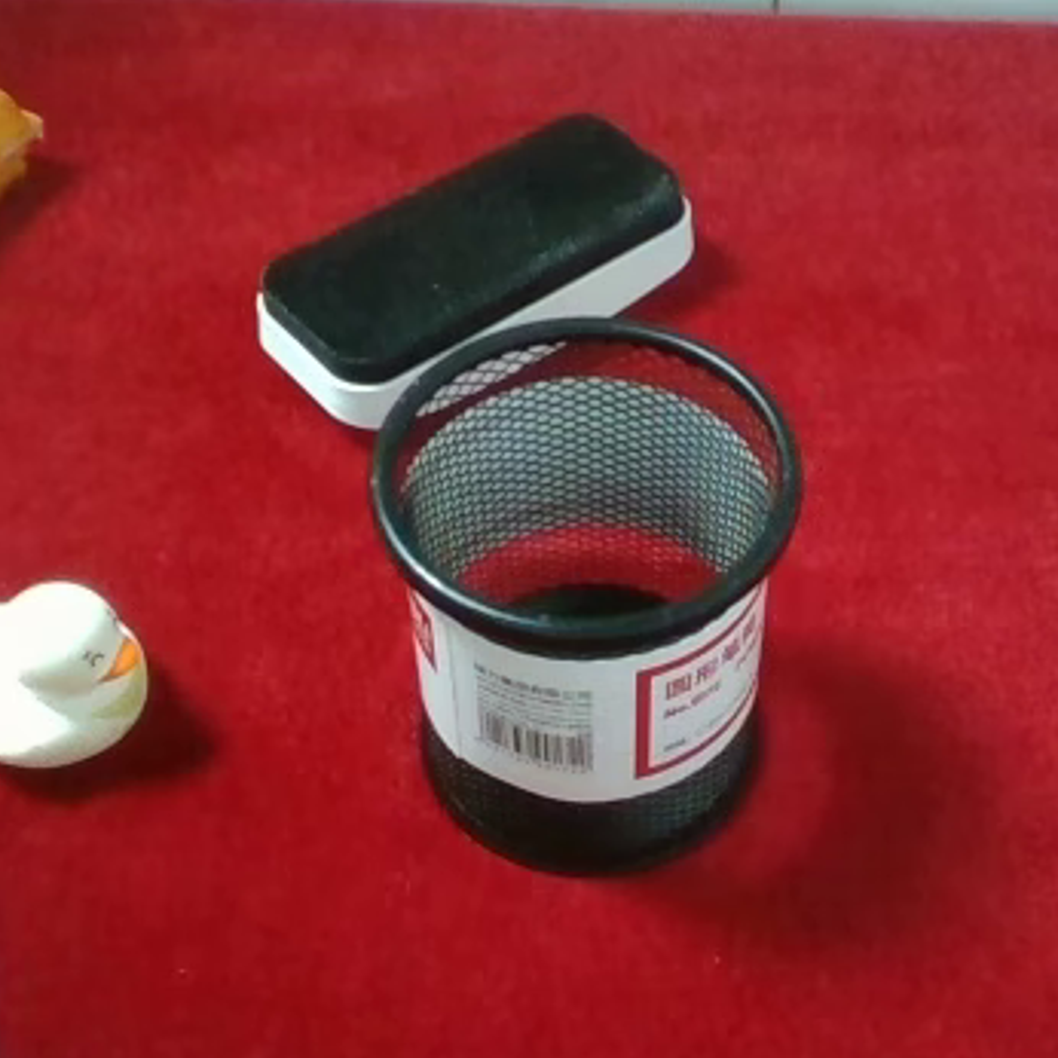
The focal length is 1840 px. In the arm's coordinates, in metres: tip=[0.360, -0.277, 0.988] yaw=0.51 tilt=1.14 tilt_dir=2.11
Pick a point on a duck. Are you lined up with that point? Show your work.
Duck: at (35, 674)
Spot straight below the gripper: below the image
Offset right in the image ≈ -0.154 m
Offset up in the image ≈ 0.200 m
Image right, in the arm's axes = (cos(yaw), sin(yaw)) = (cos(0.51), sin(0.51)) = (0.873, 0.488)
Image up, in the arm's axes = (-sin(yaw), cos(yaw)) = (-0.488, 0.873)
Move = offset right × image right + offset up × image up = -0.154 × (0.873, 0.488) + 0.200 × (-0.488, 0.873) = (-0.232, 0.099) m
New position = tip + move = (0.360, -0.277) + (-0.232, 0.099) = (0.128, -0.178) m
Distance to move = √((-0.232)² + 0.099²) = 0.252 m
Lined up (within 0.02 m)? 0.252 ≥ 0.02, so no
